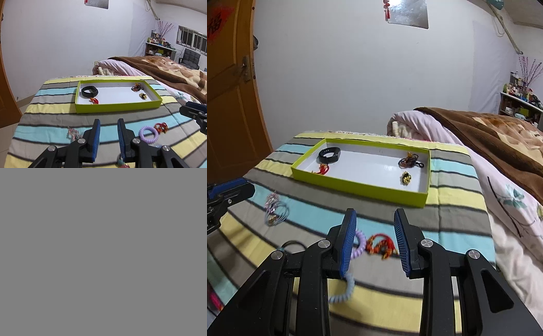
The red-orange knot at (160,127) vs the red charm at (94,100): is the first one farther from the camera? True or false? False
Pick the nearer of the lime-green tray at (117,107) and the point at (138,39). The lime-green tray at (117,107)
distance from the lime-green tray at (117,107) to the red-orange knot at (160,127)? 13.7 cm
